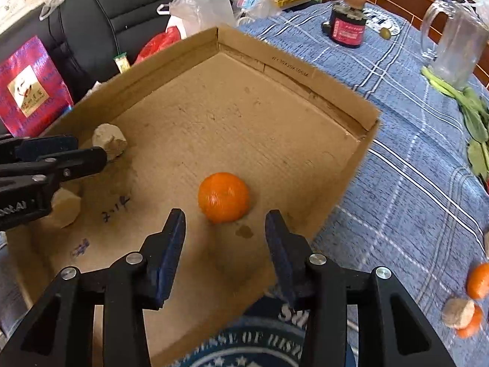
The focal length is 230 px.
<question>How far should the jaws open to grab the orange at (224,196)?</question>
<answer>~0.033 m</answer>
